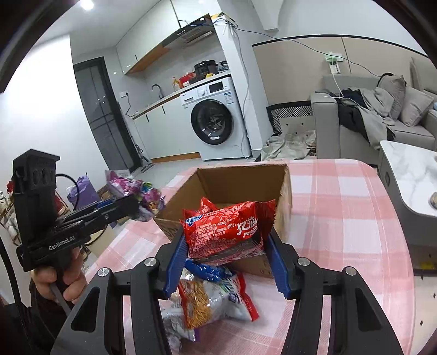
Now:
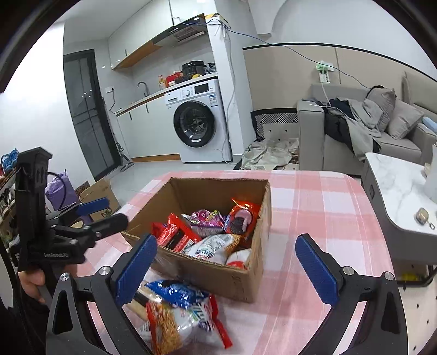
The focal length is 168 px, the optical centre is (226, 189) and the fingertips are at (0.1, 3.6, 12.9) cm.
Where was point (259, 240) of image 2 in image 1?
[281, 217]
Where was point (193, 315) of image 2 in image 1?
[223, 288]
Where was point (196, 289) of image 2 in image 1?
[225, 267]
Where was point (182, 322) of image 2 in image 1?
[213, 295]
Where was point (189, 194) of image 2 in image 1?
[214, 183]
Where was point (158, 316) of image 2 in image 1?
[189, 292]
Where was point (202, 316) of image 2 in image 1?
[232, 288]
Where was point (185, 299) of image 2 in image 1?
[216, 273]
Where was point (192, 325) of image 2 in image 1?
[223, 297]
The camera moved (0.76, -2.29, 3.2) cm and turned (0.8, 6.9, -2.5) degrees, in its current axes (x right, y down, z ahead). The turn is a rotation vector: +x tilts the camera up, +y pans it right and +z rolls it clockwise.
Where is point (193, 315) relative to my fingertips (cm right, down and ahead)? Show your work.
In image 1: (223, 288)
Lens distortion: too large to triangulate
Depth ≈ 16.5 cm
Right of the camera ≈ -4.2 cm
Down from the camera ≈ 16.0 cm
Offset = (right, down, depth) - fingertips = (-4.2, 16.0, 16.5) - (0.1, 3.6, 12.9) = (-4.3, 12.4, 3.6) cm
Would closing now pinch that exact spot? no
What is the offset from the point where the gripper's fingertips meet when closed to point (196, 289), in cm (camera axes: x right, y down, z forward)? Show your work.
In image 1: (225, 267)
Lens distortion: too large to triangulate
Depth ≈ 23.4 cm
Right of the camera ≈ -4.8 cm
Down from the camera ≈ 16.3 cm
Offset = (right, down, depth) - fingertips = (-4.8, 16.3, 23.4) - (0.1, 3.6, 12.9) = (-4.9, 12.7, 10.5) cm
Would closing now pinch that exact spot? no
